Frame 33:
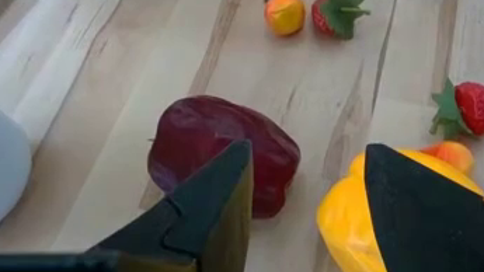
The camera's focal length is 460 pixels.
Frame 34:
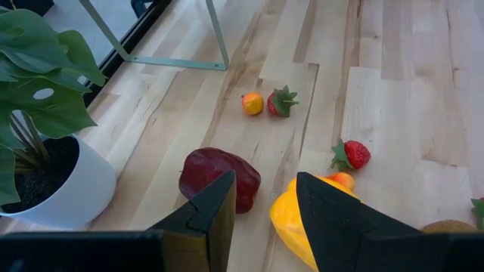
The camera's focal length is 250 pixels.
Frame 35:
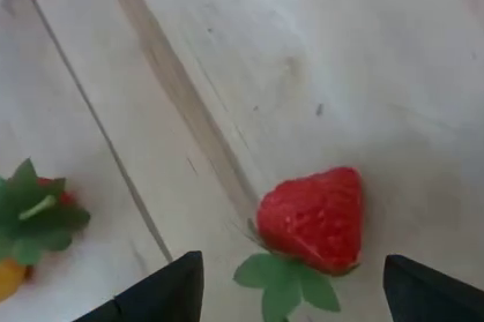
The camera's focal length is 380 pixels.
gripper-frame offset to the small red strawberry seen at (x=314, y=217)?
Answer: Right by 0.5cm, up by 1.6cm, back by 0.1cm
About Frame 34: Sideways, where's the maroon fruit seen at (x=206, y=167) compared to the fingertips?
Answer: Left by 4.8cm
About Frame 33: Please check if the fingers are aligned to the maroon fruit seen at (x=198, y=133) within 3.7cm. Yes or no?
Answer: No
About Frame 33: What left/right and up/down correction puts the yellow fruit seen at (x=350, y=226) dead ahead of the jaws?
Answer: Right by 2.6cm, down by 7.5cm
